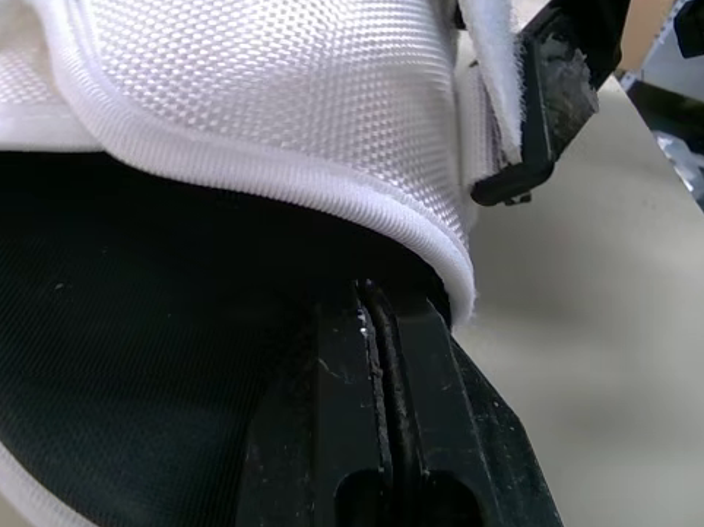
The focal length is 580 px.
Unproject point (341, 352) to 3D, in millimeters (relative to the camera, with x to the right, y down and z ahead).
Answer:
(-1, 11, 69)

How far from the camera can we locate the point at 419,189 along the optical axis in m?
0.090

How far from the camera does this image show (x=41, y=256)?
3.67 inches

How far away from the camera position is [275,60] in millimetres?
85

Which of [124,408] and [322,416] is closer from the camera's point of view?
[322,416]

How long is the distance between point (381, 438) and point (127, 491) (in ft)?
0.136

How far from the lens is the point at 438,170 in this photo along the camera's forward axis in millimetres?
97

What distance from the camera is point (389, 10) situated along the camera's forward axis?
0.100m

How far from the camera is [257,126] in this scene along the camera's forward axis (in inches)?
3.08

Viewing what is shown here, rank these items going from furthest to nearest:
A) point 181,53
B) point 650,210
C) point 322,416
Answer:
point 650,210 → point 181,53 → point 322,416

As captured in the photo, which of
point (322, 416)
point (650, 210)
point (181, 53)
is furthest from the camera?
point (650, 210)

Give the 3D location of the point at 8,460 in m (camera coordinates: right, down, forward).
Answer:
(-0.049, 0.028, 0.077)

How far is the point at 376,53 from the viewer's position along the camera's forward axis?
0.095 metres

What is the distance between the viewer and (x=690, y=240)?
255 mm

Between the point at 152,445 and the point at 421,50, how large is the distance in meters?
0.080

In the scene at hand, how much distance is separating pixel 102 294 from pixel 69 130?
27 mm

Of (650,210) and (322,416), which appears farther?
(650,210)

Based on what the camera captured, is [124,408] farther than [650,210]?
No

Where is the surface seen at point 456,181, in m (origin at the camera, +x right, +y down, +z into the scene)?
(0.019, -0.015, 0.104)

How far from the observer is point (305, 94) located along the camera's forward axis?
8.4 centimetres

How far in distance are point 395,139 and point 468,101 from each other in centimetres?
3.2
